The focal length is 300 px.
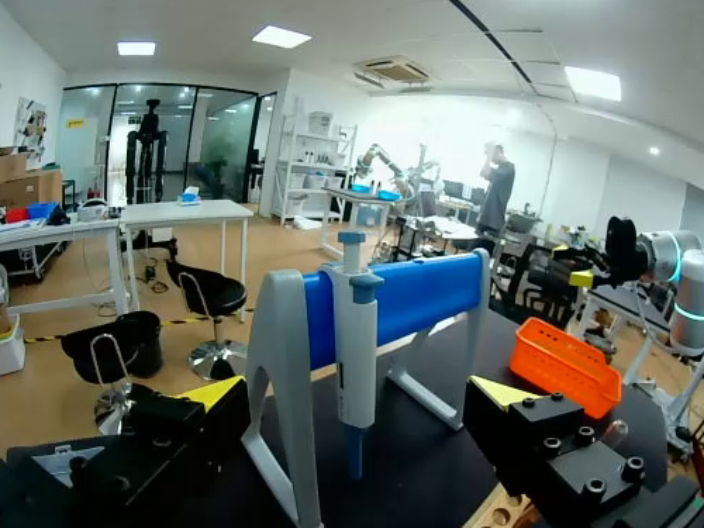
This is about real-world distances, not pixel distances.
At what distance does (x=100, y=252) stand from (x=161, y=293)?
130.5cm

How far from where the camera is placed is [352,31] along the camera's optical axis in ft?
8.315

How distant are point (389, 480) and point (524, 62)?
3468 millimetres

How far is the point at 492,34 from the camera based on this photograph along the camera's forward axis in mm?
1877

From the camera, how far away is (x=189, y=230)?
11.827 ft

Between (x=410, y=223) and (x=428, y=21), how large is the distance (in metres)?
1.957

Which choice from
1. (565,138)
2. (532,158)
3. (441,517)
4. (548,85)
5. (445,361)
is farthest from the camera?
(532,158)

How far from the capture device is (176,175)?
4676 mm

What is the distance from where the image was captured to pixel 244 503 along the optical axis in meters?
0.239

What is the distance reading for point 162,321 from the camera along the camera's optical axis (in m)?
1.703

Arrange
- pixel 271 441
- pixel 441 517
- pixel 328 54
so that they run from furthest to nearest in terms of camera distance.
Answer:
pixel 328 54
pixel 271 441
pixel 441 517

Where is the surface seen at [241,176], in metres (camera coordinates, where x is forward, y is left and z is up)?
(5.518, 2.205, 1.753)

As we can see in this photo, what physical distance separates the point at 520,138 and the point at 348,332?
5823 mm

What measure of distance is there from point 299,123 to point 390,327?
15.848 feet

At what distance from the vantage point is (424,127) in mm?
5455

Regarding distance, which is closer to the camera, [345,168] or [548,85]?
[548,85]

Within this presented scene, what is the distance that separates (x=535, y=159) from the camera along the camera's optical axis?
4385mm

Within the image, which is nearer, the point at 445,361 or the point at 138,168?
the point at 445,361

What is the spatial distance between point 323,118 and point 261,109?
1.707m

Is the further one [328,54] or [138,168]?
[328,54]

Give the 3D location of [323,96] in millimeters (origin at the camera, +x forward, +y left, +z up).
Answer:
(4467, 490, 2830)

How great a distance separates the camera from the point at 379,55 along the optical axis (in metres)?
3.159

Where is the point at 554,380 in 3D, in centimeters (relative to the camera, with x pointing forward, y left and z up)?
(48.4, -42.1, -24.1)
